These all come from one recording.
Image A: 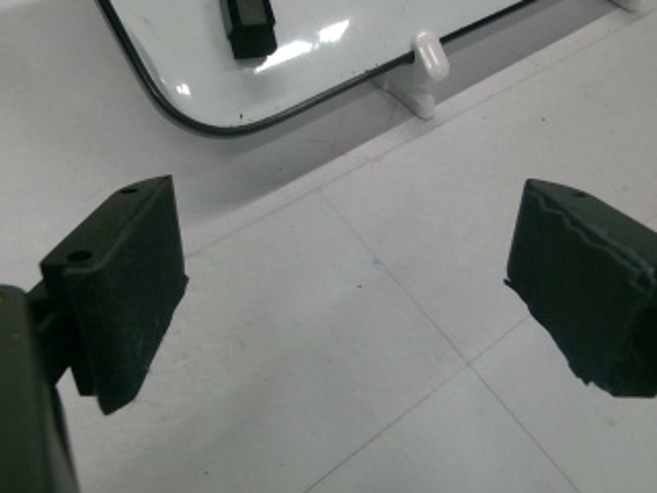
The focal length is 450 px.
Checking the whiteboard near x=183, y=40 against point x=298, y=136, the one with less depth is the whiteboard near x=183, y=40.
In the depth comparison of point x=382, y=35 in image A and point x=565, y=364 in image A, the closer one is point x=565, y=364 in image A.
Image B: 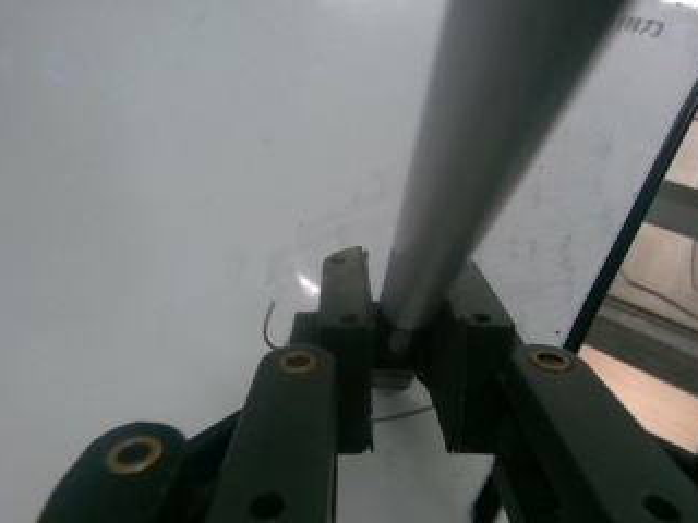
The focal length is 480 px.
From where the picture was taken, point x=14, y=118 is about 239 mm away.
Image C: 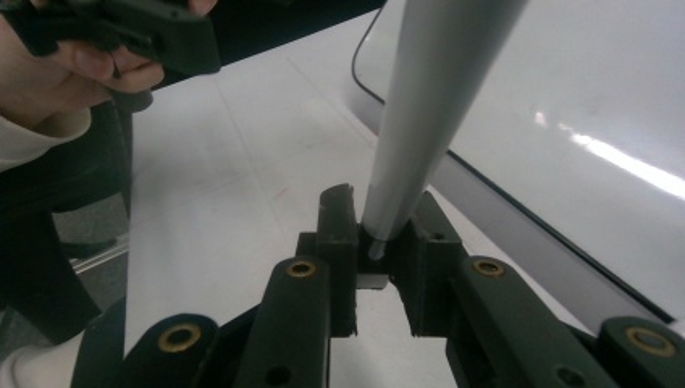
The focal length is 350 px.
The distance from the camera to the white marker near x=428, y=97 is 46 mm.
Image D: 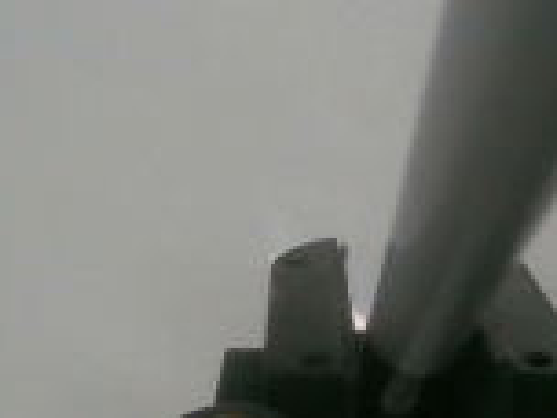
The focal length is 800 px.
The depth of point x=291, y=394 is 78 mm.
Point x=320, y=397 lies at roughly 77 mm from the camera.
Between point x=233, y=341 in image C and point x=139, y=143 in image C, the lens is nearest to point x=233, y=341 in image C.
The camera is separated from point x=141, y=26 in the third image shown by 135 mm.
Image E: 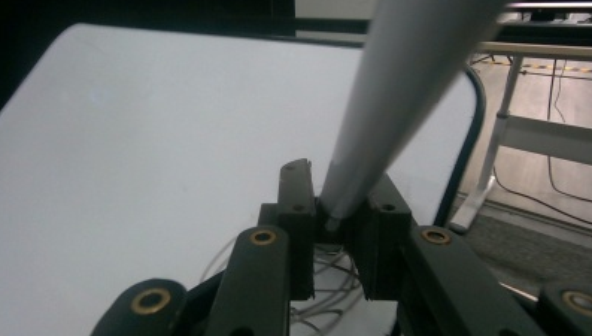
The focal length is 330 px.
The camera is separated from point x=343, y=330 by 102 mm.
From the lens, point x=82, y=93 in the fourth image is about 182 mm away.
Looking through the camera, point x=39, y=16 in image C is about 135 mm away.
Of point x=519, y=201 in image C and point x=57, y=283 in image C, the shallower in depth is point x=519, y=201 in image C.
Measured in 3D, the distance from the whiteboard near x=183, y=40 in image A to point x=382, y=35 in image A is 82 mm.
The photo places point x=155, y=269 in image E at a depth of 153 mm.
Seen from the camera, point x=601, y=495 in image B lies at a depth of 47 mm.
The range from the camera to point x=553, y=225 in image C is 162 mm.
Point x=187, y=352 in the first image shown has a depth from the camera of 152 mm.
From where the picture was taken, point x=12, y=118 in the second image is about 240 mm away.
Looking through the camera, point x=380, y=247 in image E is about 76 mm away.
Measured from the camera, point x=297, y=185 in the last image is 92 mm away.
